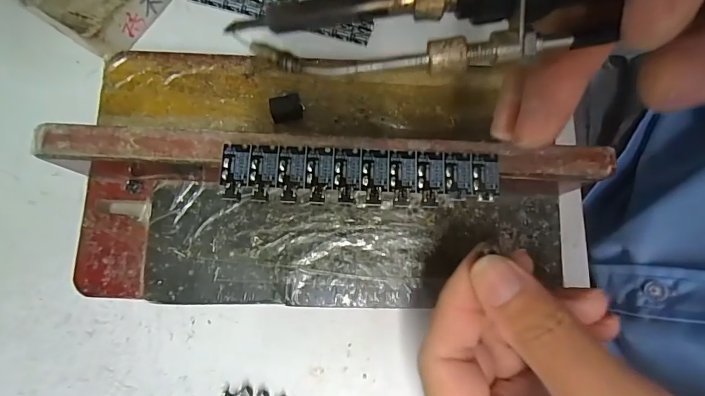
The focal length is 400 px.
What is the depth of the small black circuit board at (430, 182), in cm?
15.2
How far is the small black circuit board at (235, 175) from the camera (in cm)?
15.1
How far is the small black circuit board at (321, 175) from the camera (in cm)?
15.2
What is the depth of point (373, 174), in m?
0.150
